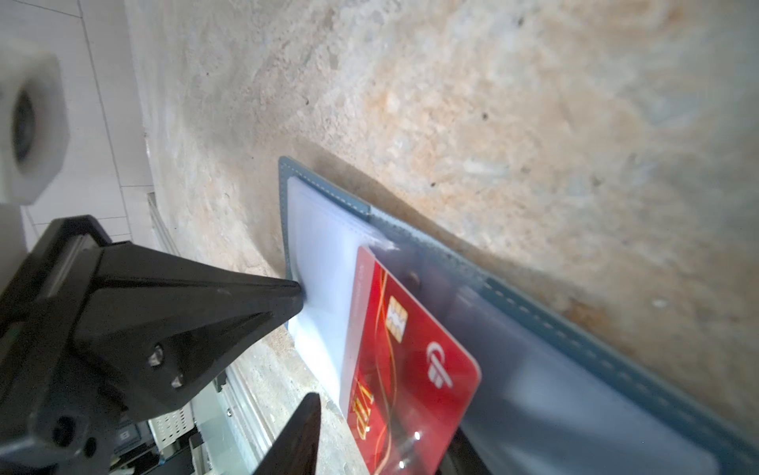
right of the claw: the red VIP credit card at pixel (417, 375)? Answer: Yes.
